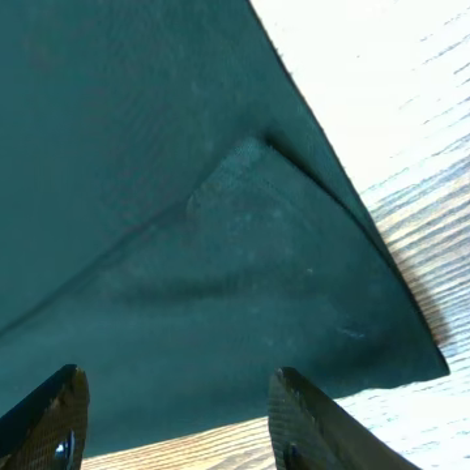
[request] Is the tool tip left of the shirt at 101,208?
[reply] no
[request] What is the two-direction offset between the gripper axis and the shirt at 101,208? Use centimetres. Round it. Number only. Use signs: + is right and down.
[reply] -5, 2
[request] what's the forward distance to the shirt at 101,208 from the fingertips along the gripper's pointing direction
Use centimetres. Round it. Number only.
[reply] 17
